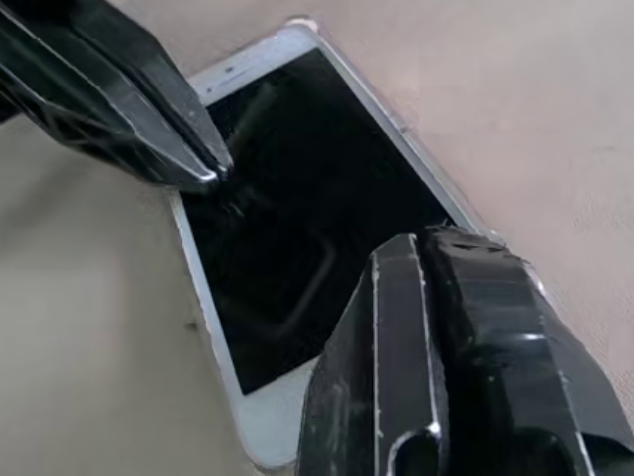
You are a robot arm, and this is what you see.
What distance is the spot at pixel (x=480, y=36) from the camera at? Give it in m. 0.165 m
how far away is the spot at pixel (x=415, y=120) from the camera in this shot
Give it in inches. 6.1 in
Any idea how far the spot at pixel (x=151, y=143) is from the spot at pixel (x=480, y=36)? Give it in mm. 99 mm
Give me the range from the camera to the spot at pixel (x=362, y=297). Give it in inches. 2.9 in
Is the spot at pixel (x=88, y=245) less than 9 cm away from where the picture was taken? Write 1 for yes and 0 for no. 0
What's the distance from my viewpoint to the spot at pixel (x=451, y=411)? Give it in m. 0.064 m
